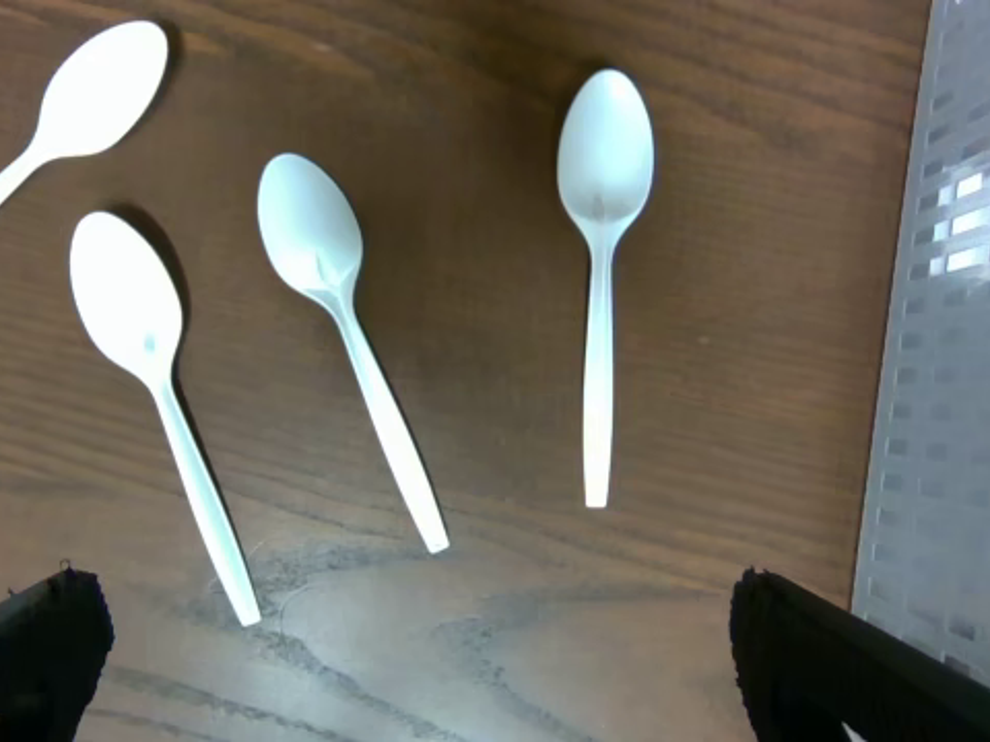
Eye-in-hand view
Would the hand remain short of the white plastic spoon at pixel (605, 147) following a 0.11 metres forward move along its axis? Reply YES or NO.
YES

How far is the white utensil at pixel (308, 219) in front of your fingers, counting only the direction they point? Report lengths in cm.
19.1 centimetres

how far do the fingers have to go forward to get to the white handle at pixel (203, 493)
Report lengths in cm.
14.4 centimetres

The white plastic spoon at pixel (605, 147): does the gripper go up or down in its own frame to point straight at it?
up

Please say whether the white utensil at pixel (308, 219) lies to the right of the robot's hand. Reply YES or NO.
NO

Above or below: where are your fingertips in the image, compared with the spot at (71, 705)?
above

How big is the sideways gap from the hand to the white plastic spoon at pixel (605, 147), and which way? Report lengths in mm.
75 millimetres right

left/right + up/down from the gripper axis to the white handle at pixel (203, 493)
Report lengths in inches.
3.2 inches left and 3.4 inches down

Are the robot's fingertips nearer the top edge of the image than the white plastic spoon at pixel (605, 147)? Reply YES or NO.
NO

